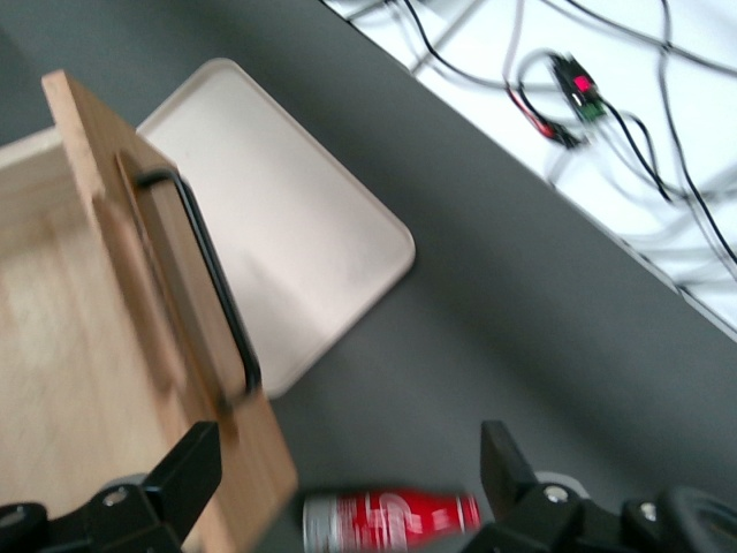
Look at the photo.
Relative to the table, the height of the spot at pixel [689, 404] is 0.0 cm.
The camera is 54.3 cm above the table.
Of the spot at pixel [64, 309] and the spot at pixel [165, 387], the spot at pixel [64, 309] is lower.
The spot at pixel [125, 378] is 23.8 cm above the table.
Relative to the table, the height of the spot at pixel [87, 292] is 23.6 cm.
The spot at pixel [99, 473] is 23.9 cm above the table.
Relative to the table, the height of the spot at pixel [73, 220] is 23.5 cm.
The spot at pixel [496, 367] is 0.0 cm above the table.
